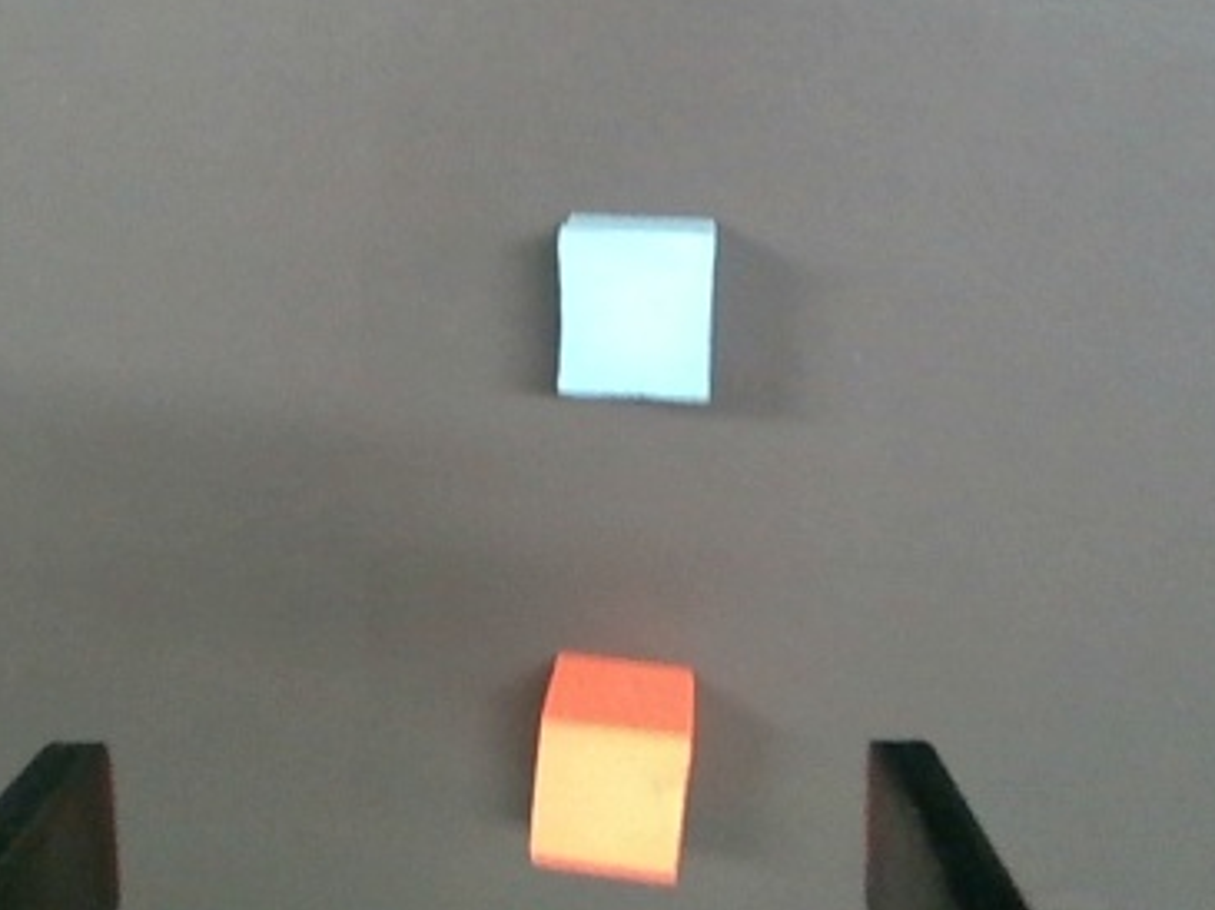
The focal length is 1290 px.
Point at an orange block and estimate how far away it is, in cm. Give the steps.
Pixel: (619, 719)
Opposite edges: (602, 874), (625, 663)
Apparent size = √((625 - 602)² + (874 - 663)²) = 212 px
Actual size ≈ 8.8 cm
Depth = focal length · actual size / apparent size = 1290 · 8.8 / 212 = 53.5 cm
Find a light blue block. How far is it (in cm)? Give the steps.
Pixel: (632, 277)
Opposite edges: (633, 398), (638, 216)
Apparent size = √((638 - 633)² + (398 - 216)²) = 182 px
Actual size ≈ 7.2 cm
Depth = focal length · actual size / apparent size = 1290 · 7.2 / 182 = 51.0 cm
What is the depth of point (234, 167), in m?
0.551
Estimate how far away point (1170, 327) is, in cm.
51.9
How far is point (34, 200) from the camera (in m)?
0.564
